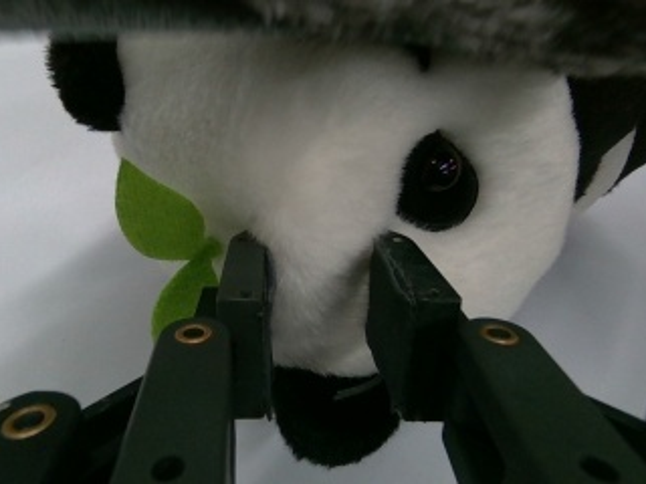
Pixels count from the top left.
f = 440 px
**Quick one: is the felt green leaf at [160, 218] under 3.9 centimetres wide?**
yes

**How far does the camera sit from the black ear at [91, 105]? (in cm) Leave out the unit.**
11.4

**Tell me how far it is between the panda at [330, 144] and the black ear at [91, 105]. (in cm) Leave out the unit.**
6.3

